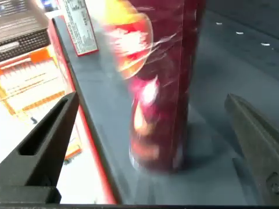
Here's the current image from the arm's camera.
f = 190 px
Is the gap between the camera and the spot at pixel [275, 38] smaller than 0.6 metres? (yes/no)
yes
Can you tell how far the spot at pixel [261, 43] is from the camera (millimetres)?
302
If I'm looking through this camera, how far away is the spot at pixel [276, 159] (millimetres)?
76
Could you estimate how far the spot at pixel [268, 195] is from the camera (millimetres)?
82
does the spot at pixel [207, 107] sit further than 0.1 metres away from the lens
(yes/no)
yes
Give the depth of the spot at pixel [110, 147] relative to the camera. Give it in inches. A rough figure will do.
10
